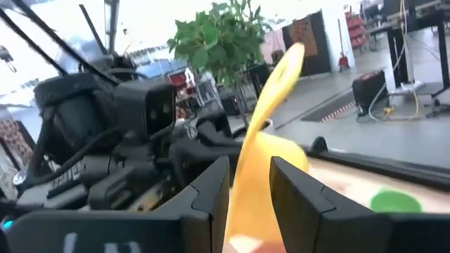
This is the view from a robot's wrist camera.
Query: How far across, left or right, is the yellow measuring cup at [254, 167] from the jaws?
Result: 5 mm to the right.
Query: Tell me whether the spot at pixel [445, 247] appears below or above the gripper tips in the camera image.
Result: Below.
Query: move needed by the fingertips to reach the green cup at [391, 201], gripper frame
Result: 253 mm to the right, then 183 mm down, then 206 mm forward.
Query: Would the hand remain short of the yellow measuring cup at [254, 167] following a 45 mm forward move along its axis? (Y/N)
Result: N.
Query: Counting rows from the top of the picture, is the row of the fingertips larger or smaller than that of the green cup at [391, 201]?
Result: Smaller.
